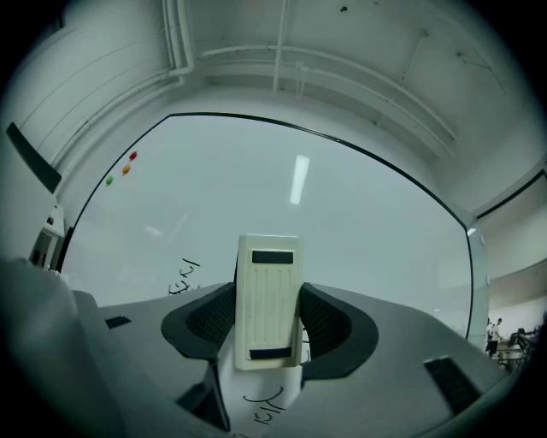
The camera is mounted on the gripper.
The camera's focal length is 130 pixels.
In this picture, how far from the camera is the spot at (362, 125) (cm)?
Approx. 116.7 cm.

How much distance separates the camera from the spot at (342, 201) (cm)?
Approx. 19.2 cm.

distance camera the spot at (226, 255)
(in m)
Approx. 0.154 m.

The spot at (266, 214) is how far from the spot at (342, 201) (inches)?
Approx. 4.8 in.

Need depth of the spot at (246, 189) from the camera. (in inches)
Approx. 7.8 in.

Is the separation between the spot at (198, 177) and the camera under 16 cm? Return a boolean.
False

